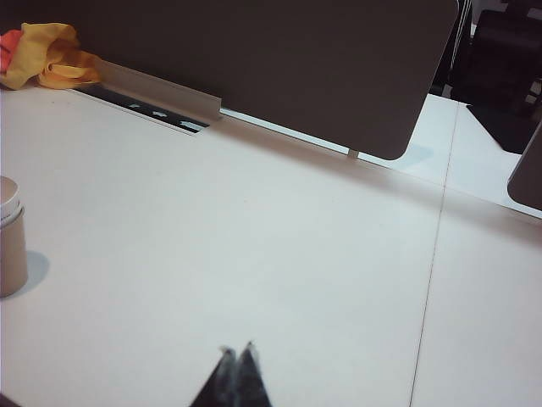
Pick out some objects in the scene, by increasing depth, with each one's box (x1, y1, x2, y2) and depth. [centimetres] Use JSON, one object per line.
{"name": "brown paper cup", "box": [0, 209, 28, 298], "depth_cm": 41.3}
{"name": "dark gray desk divider", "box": [0, 0, 457, 159], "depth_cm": 75.6}
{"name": "red cloth", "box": [0, 30, 23, 73], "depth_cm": 88.5}
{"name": "yellow cloth", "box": [0, 23, 100, 90], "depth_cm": 91.9}
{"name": "black office chair", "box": [451, 0, 542, 117], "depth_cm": 259.7}

